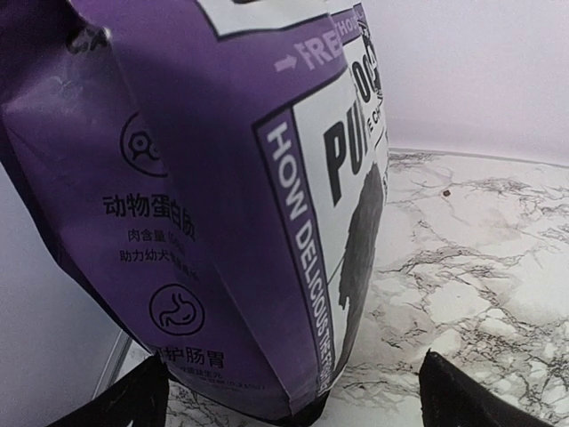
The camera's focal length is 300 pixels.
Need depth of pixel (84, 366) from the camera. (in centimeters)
Around 19.6 cm.
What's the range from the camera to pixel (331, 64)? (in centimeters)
That's 6.5 cm.
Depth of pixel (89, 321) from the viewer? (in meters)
0.216 m.
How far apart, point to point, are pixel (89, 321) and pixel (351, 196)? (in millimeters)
It comes to 255 mm.
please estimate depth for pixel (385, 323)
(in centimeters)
21.4 cm, roughly.
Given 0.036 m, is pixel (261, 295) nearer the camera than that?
no
